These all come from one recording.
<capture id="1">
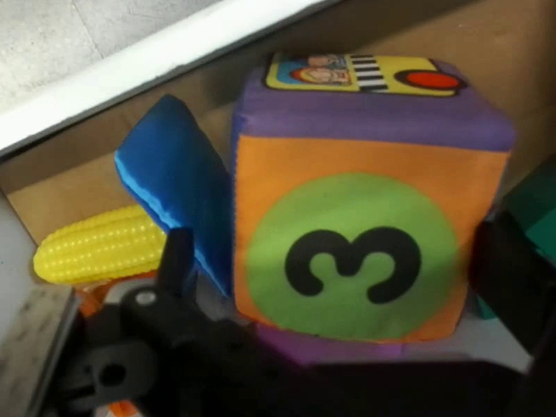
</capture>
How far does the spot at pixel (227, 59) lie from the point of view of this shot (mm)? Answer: 223
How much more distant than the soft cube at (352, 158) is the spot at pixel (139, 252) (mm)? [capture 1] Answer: 84
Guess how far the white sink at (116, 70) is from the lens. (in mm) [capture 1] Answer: 157
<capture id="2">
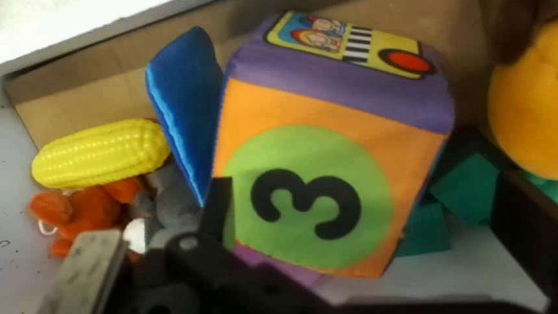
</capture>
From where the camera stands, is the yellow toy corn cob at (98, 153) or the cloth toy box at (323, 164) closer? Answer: cloth toy box
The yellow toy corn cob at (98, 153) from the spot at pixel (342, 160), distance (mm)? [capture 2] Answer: 152
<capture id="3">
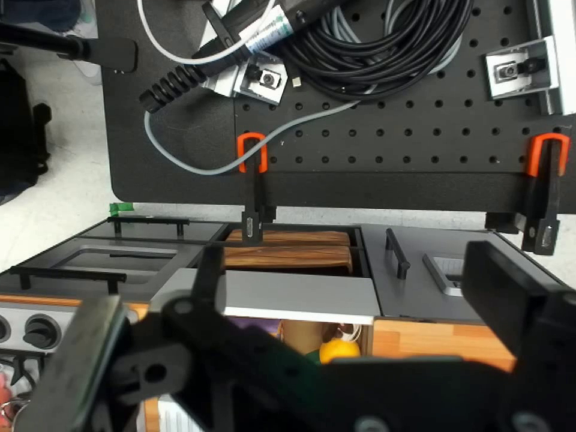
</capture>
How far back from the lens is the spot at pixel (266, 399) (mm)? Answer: 79
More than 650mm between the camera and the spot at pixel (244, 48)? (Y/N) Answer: N
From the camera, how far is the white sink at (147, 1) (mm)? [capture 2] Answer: 177
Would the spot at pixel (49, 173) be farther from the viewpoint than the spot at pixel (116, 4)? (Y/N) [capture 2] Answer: Y
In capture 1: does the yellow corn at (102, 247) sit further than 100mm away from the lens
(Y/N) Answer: Y
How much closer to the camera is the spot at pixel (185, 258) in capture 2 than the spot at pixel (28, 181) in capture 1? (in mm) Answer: 151
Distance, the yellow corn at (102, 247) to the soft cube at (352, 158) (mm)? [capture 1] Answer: 139
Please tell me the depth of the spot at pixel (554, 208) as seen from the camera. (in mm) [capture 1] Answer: 207
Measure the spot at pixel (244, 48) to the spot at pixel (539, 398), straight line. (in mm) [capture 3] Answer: 360
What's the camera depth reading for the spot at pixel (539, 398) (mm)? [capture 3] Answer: 74
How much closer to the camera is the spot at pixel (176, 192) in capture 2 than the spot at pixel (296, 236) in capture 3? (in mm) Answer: 776
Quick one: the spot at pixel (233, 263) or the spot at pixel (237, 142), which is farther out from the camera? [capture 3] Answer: spot at pixel (233, 263)
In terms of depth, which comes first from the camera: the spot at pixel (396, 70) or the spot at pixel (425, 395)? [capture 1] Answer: spot at pixel (425, 395)
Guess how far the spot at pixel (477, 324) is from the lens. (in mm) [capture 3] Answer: 592
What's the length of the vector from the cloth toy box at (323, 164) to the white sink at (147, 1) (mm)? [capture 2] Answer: 88
